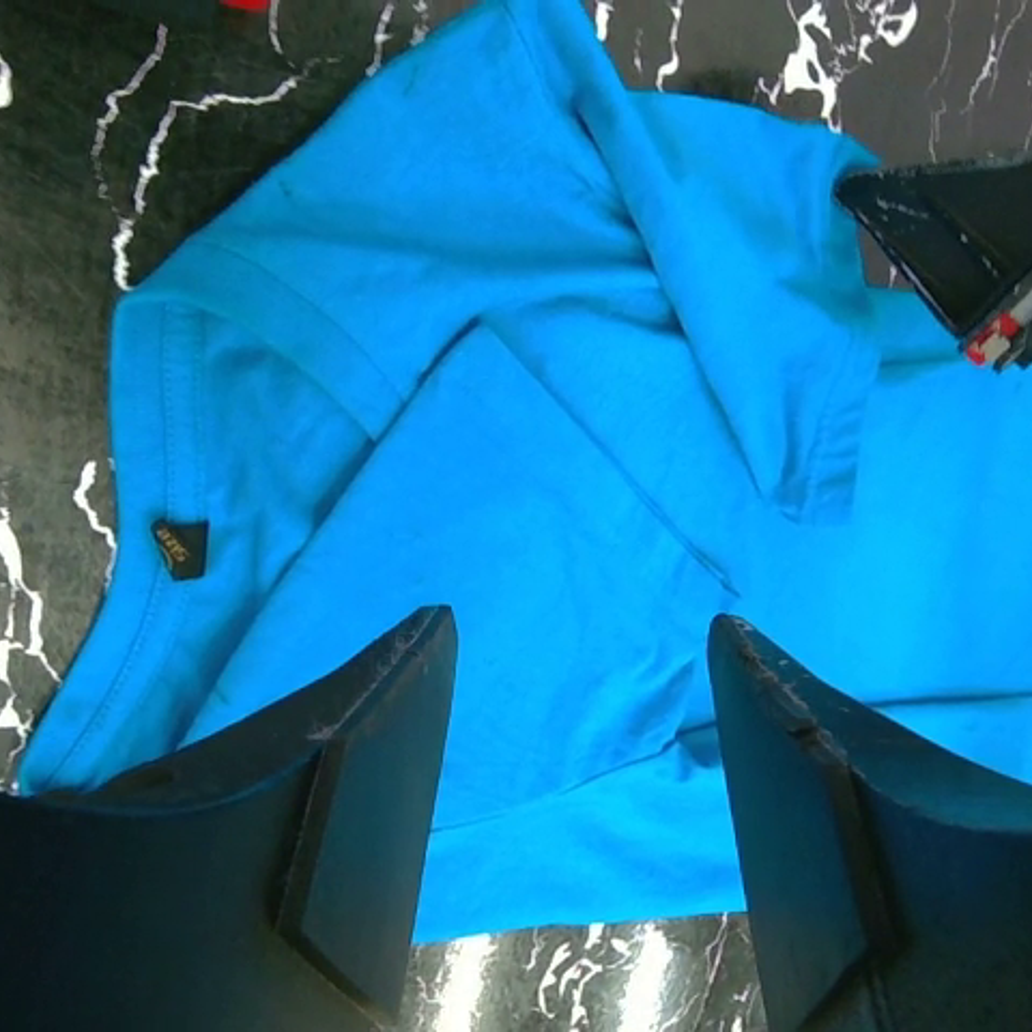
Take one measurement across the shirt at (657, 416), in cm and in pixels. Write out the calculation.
Physical size ~ 33.2 cm
Opposite edges: (462, 935), (771, 114)
Size in the image = sqrt((771 - 462)**2 + (935 - 114)**2) = 877 px
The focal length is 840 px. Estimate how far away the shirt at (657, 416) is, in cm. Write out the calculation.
Distance from the camera = focal length * physical size / size in the image = 840 * 33.2 / 877 = 31.8 cm
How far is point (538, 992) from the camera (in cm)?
37.3
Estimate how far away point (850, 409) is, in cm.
33.9
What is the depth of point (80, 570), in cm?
23.4
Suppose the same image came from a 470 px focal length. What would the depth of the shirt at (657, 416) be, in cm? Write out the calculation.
Distance from the camera = focal length * physical size / size in the image = 470 * 33.2 / 877 = 17.8 cm
